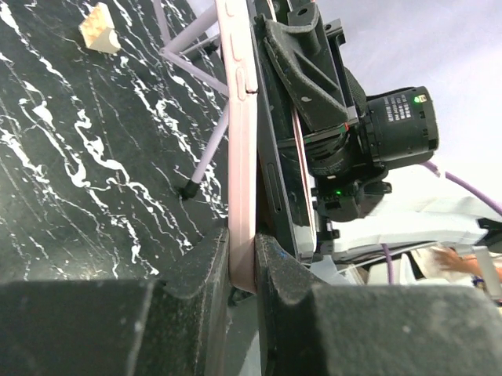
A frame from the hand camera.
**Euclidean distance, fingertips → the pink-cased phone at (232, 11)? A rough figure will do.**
I estimate 9 centimetres.

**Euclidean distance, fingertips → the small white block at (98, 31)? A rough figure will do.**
I estimate 36 centimetres.

